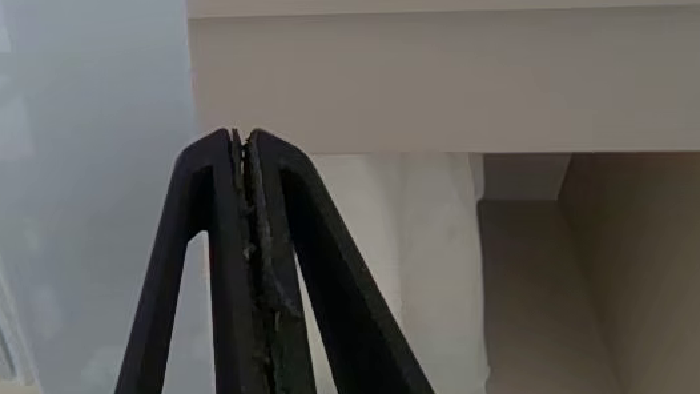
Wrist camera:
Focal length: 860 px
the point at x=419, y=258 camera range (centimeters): 66
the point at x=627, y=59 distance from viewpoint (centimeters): 42
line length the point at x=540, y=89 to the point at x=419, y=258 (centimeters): 26
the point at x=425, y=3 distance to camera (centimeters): 38
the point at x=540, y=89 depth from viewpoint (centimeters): 43
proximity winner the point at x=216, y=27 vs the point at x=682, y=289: point at x=216, y=27
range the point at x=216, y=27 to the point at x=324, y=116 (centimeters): 7
